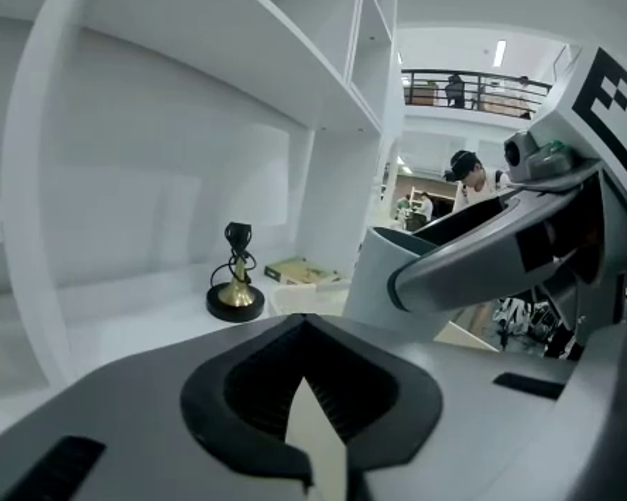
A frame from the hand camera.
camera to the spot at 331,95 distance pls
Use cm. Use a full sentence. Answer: Along the camera's viewing axis, the spot at 331,95 is 36.7 cm out.
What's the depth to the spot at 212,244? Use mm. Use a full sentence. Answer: The spot at 212,244 has a depth from the camera of 503 mm.
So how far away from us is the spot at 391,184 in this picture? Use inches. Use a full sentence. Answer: From where the picture was taken, the spot at 391,184 is about 72.3 in away.
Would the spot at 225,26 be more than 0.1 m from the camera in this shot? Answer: Yes
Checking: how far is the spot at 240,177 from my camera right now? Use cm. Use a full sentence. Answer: The range from the camera to the spot at 240,177 is 32.2 cm.
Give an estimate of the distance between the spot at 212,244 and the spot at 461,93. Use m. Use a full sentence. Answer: A straight line from the spot at 212,244 to the spot at 461,93 would be 4.610 m long.
